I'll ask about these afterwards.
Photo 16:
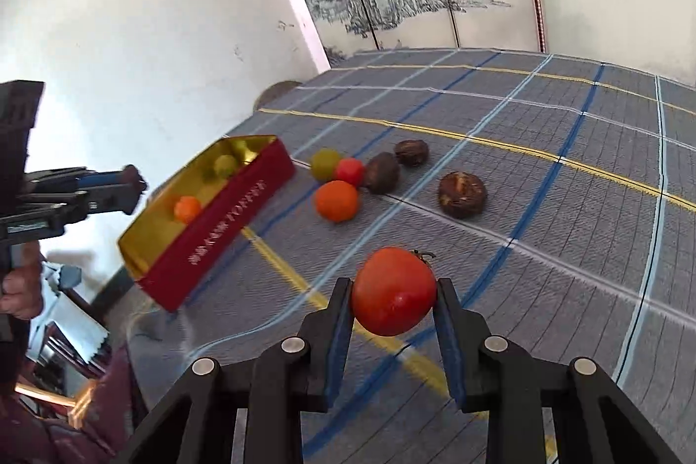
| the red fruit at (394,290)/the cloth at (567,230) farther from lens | the cloth |
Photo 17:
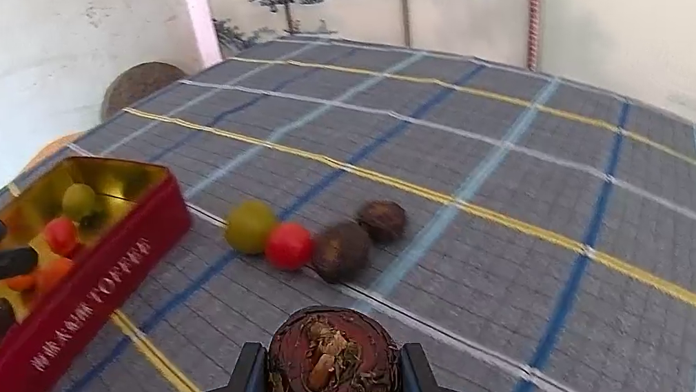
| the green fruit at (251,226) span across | 33 mm |
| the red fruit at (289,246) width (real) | 30 mm |
